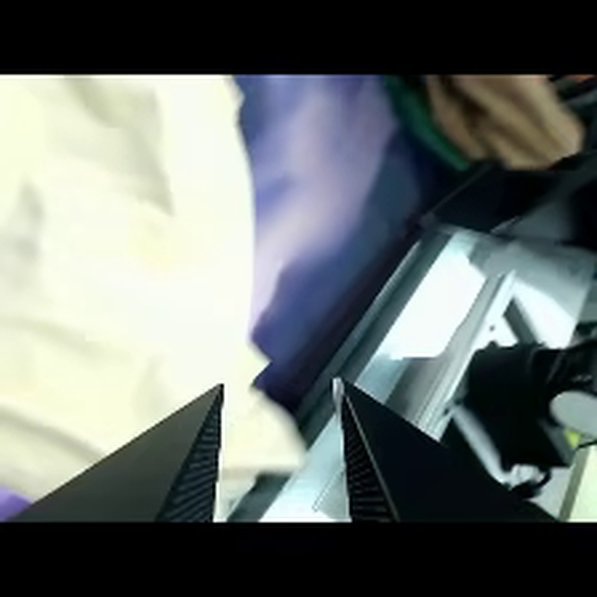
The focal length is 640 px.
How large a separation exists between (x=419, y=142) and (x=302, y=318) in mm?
302

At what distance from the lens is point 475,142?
2.472 ft

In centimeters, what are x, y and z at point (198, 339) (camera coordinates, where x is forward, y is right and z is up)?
(50.3, -6.3, -2.4)

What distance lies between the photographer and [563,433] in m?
0.662

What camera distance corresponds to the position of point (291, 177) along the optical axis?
1.988ft

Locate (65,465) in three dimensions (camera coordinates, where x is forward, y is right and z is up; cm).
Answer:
(42.1, -14.0, -10.3)

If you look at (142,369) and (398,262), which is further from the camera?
(398,262)

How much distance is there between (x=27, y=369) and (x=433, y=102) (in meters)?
0.541

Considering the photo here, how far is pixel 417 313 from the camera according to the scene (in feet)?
2.295

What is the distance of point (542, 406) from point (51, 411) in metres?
0.473

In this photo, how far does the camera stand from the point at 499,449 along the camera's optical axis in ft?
2.324

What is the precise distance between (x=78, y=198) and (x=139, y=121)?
0.296 ft

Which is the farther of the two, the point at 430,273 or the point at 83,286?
the point at 430,273

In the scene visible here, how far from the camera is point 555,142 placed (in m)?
0.792

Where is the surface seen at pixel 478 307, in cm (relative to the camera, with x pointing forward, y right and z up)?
(78.2, 24.4, 0.1)

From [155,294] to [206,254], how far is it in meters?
0.061

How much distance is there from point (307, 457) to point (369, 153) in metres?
0.334

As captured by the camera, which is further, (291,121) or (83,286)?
(291,121)

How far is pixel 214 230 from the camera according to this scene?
53.3cm

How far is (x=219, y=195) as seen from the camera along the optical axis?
54.4cm

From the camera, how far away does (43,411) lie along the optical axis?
1.363 feet
